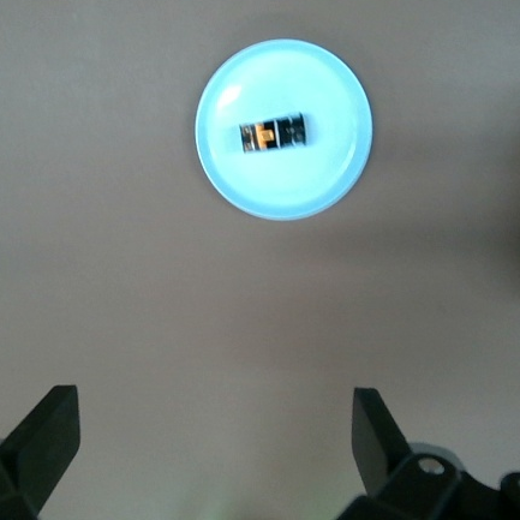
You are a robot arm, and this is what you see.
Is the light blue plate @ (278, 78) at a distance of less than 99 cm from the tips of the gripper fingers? Yes.
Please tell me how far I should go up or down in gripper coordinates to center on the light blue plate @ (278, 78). Up 19.9 cm.
